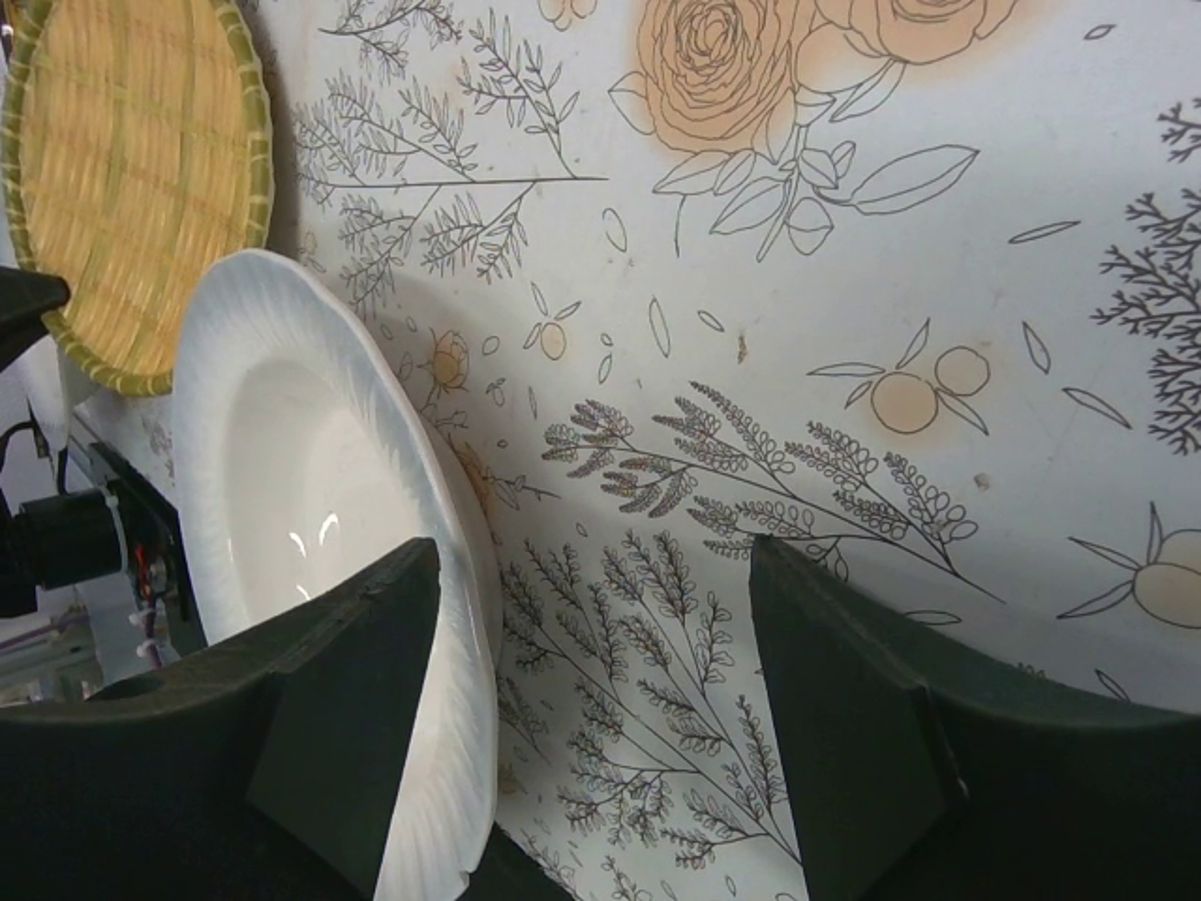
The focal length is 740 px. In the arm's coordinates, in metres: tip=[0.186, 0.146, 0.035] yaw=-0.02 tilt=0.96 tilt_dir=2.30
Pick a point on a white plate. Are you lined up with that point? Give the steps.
White plate: at (310, 468)
Going straight down, the gripper lands at: (676, 524)
Offset right in the picture ~ -0.165 m
Offset up in the picture ~ -0.014 m (as if seen from straight overhead; perspective puts the point's pixel above the landing spot)
Picture right, in the arm's axes = (cos(yaw), sin(yaw)) = (cos(-0.02), sin(-0.02)) = (1.000, -0.020)
Picture up, in the arm's axes = (-sin(yaw), cos(yaw)) = (0.020, 1.000)
Move = offset right * picture right + offset up * picture up = -0.165 * (1.000, -0.020) + (-0.014) * (0.020, 1.000) = (-0.165, -0.011) m
New position = tip + move = (0.186, 0.146) + (-0.165, -0.011) = (0.021, 0.135) m
Distance to move = sqrt((-0.165)**2 + (-0.011)**2) = 0.165 m
Lined up (within 0.02 m)? 0.165 >= 0.02, so no
